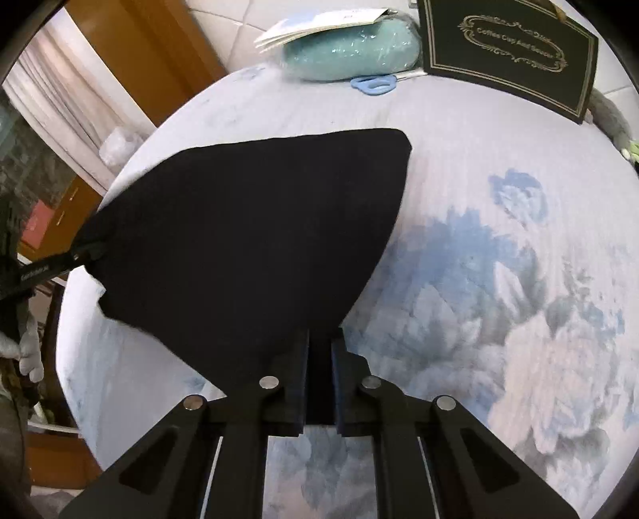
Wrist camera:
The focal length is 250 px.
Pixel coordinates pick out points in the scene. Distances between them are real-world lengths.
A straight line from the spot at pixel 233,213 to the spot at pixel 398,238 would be 0.135 metres long.
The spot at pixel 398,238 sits 0.166 metres from the camera.
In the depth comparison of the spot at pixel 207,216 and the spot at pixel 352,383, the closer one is the spot at pixel 352,383.
